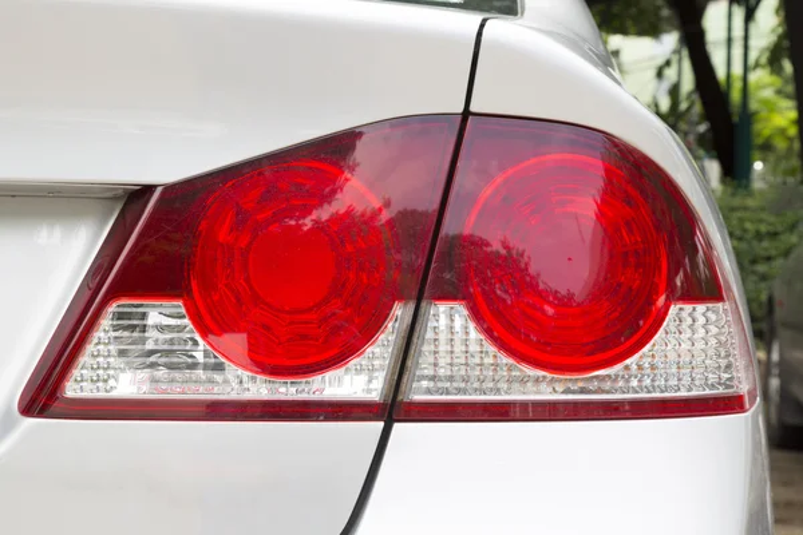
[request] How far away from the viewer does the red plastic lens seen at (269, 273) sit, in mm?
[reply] From the viewpoint of this photo, the red plastic lens seen at (269, 273) is 1047 mm away.
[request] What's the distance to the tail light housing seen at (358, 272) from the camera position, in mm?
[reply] The tail light housing seen at (358, 272) sits 1056 mm from the camera.
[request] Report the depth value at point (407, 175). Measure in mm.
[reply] The z-distance from the camera to point (407, 175) is 1060 mm.
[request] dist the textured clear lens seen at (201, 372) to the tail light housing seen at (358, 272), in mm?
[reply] The actual distance between the textured clear lens seen at (201, 372) and the tail light housing seen at (358, 272) is close to 112 mm.
